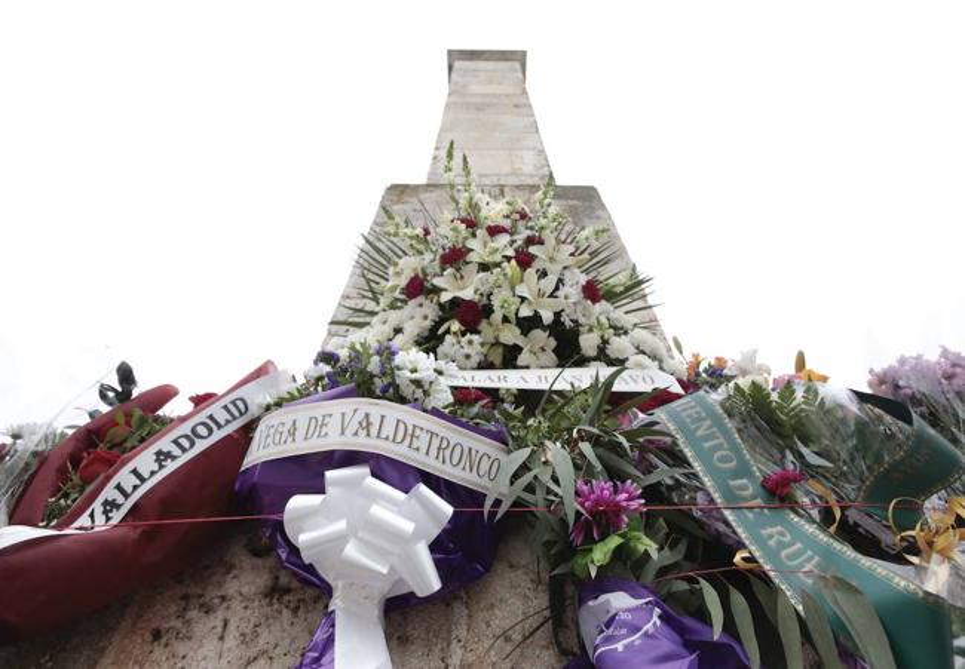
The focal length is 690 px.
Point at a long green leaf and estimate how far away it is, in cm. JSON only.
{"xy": [564, 481], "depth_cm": 96.9}
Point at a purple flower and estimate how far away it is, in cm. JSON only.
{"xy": [604, 508], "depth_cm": 94.9}
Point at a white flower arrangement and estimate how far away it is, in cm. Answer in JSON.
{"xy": [502, 288], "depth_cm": 163.6}
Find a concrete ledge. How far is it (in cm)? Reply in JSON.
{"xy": [486, 57], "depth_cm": 492.8}
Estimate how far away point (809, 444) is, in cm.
114.0
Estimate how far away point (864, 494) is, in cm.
103.2
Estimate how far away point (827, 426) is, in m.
1.117
